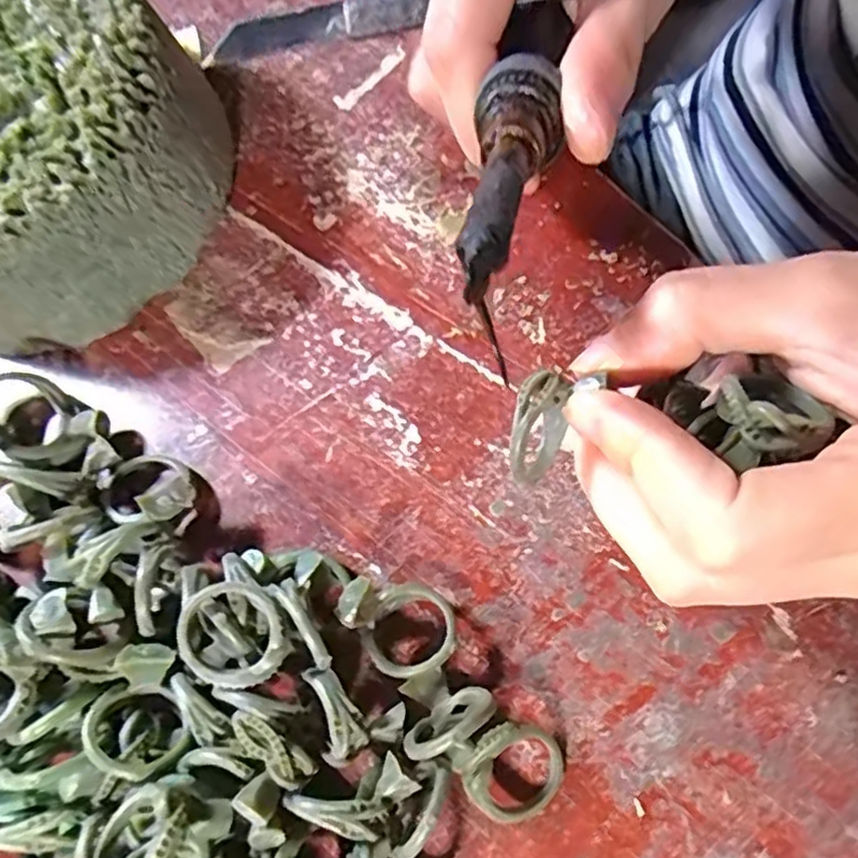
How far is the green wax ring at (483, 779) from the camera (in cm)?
16.2
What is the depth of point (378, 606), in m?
0.169
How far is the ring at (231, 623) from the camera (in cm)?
15.5
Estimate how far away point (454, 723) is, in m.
0.155
